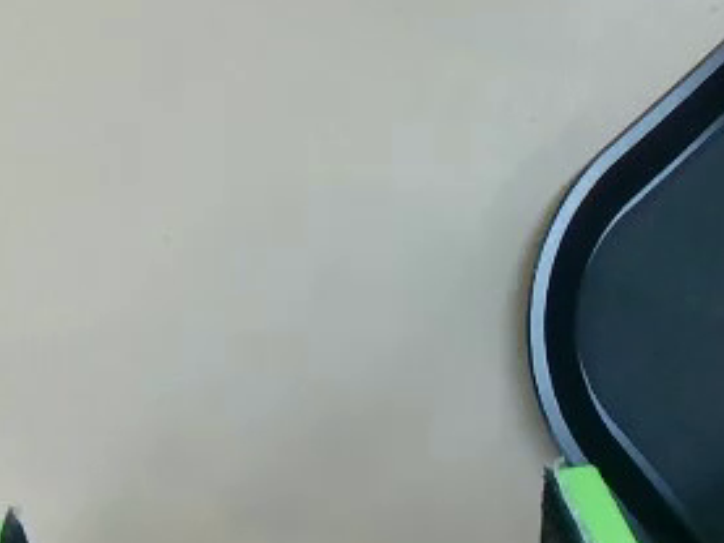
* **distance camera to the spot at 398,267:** 25.0 cm
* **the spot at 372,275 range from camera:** 25.0 cm
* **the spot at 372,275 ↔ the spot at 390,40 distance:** 6.5 cm
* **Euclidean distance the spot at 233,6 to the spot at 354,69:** 3.9 cm
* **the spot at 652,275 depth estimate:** 24.1 cm
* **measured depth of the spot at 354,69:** 25.4 cm
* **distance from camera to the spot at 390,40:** 25.5 cm
